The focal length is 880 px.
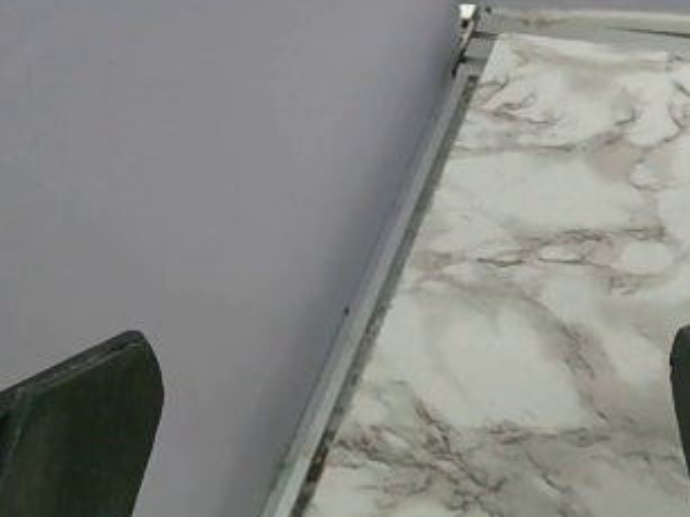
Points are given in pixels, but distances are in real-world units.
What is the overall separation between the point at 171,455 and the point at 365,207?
0.234 meters

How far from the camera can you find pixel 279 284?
53.5cm

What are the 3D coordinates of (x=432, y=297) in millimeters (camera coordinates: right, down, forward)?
(59, 26, 585)

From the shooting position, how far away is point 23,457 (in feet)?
0.351

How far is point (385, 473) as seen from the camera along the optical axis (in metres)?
0.529

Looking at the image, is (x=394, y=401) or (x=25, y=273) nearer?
(x=25, y=273)

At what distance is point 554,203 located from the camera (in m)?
0.601

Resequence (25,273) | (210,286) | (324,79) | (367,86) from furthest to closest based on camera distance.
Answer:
(367,86), (324,79), (210,286), (25,273)

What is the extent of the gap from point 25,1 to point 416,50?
0.387 meters

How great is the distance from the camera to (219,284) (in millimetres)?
476

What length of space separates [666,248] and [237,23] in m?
0.307

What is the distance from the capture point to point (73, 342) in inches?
15.08

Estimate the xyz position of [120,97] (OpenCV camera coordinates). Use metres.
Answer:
(-0.093, -0.068, 0.383)

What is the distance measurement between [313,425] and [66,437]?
454mm

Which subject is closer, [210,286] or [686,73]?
[210,286]

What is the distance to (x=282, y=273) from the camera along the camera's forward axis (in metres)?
0.535

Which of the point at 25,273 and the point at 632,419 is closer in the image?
the point at 25,273

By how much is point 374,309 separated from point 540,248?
119 millimetres

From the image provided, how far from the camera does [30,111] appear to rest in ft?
1.117

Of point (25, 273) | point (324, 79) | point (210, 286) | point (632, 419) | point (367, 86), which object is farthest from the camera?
point (367, 86)

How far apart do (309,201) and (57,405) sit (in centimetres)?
43.7

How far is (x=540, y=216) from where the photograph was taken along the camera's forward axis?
59.8 cm

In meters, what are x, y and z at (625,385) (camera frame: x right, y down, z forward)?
(0.170, 0.077, 0.518)
